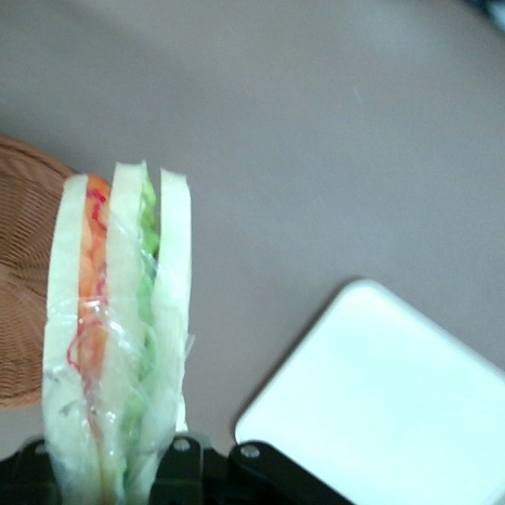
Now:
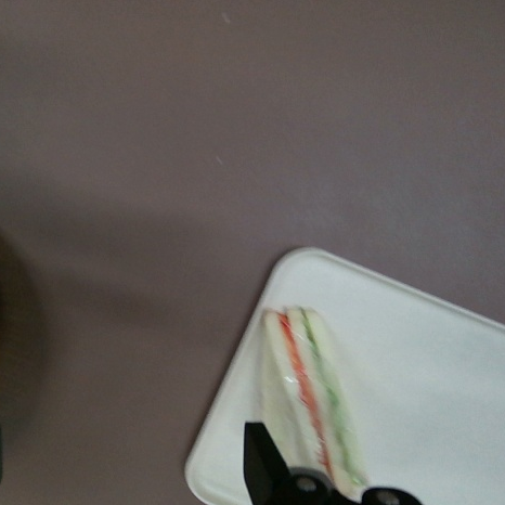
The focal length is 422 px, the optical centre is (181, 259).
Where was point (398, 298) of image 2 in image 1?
[417, 327]
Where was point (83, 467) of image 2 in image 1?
hidden
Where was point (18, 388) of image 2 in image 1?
hidden
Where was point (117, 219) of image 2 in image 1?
[233, 229]
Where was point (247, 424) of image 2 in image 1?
on the gripper
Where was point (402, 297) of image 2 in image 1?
[420, 326]
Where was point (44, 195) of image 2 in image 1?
hidden
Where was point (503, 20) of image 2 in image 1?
out of view
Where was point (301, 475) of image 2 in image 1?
on the gripper
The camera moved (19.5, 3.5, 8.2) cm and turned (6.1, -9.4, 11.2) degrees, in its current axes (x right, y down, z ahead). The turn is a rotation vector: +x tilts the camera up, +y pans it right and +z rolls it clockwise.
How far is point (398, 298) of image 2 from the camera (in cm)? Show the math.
In image 1: (417, 327)
Lens distortion: small
Without the rotation = (417, 327) rotated by (-6.1, 9.4, -11.2) degrees = (539, 323)
Shift in x = 539 - 398 = 141 px
Pixels from centre = 539 - 181 = 358 px
Depth = (focal length · move right - pixels from centre · move ahead) / shift = (422 · 19.5 - 358 · 8.2) / 141 = (8229 - 2935.6) / 141 = 5293.4 / 141 = 37.5 cm
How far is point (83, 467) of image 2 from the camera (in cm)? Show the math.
In image 1: hidden, so can't triangulate
Estimated depth ≈ 41.7 cm
